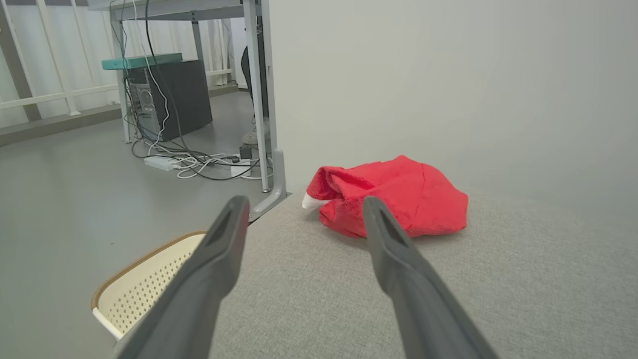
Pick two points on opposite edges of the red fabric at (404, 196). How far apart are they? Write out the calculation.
Physical span ≈ 19.2 cm
Edges: (311, 196), (466, 196)
Span in pixels = 466 - 311 = 155 px
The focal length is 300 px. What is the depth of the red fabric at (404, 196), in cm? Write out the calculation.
Depth = focal length × physical span / span in pixels = 300 × 19.2 / 155 = 37.2 cm
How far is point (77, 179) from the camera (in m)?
1.63
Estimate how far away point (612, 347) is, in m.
0.21
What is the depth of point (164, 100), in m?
1.92
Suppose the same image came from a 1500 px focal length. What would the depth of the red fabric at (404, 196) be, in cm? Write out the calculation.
Depth = focal length × physical span / span in pixels = 1500 × 19.2 / 155 = 185.8 cm
